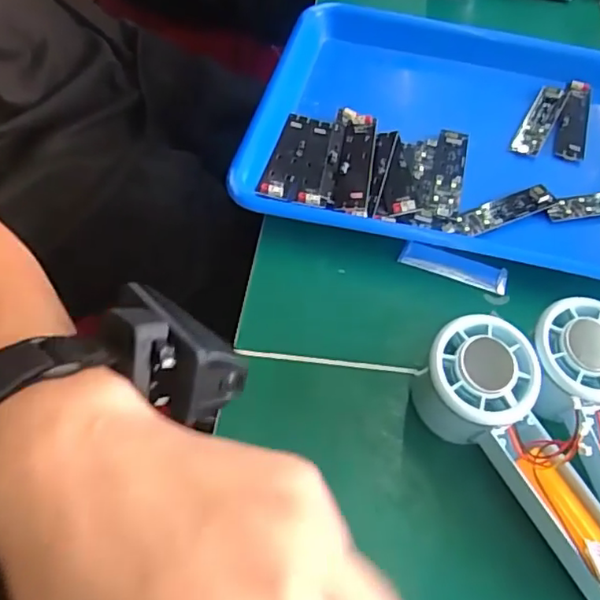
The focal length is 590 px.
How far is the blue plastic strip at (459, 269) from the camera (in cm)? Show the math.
Opposite edges: (401, 251), (507, 284)
Real size ≈ 7.7 cm
Size in pixels = sqrt((507 - 401)^2 + (284 - 251)^2) = 111 px
Depth = focal length * real size / size in pixels = 590 * 7.7 / 111 = 40.9 cm
